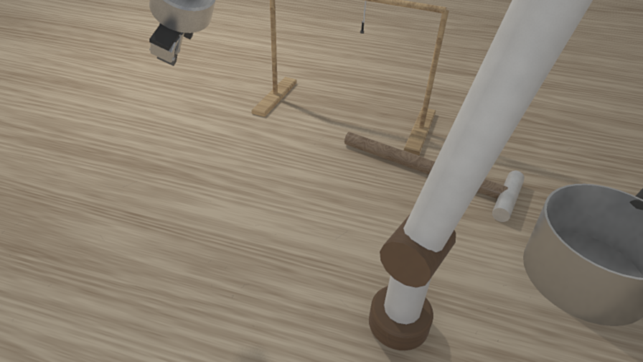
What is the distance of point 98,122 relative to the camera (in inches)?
34.94

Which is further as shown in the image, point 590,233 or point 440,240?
point 590,233

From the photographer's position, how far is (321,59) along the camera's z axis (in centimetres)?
114.2

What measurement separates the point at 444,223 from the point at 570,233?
393 millimetres

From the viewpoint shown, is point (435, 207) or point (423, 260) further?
point (423, 260)

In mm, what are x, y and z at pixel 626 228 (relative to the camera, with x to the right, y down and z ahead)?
(435, 67, 650)

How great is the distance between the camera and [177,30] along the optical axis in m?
0.488

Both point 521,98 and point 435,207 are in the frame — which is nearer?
point 521,98

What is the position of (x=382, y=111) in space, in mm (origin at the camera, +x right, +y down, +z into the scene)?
(129, -146, 958)

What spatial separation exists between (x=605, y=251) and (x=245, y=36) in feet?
3.194

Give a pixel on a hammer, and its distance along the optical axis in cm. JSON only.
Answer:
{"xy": [425, 166], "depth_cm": 78.6}

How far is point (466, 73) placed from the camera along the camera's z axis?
1110mm

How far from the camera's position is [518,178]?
0.759 meters

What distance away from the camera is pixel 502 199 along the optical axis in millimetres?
719

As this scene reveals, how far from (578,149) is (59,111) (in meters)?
1.026

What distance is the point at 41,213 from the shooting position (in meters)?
0.692

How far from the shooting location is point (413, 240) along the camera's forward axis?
0.443 meters

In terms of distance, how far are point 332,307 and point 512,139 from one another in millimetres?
536
